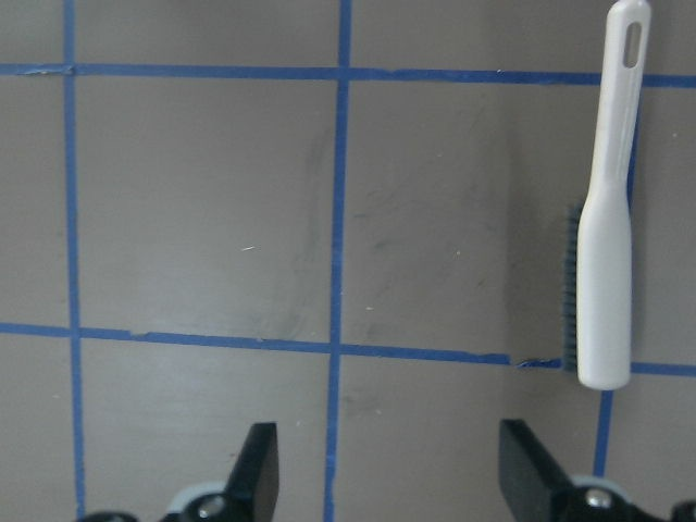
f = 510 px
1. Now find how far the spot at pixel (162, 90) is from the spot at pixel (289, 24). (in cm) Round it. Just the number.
12
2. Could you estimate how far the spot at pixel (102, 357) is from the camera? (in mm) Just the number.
476
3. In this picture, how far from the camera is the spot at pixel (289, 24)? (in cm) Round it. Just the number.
42
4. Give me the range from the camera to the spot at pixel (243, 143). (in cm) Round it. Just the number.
44
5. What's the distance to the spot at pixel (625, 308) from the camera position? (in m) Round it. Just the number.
0.38
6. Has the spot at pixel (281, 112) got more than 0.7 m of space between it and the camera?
No.
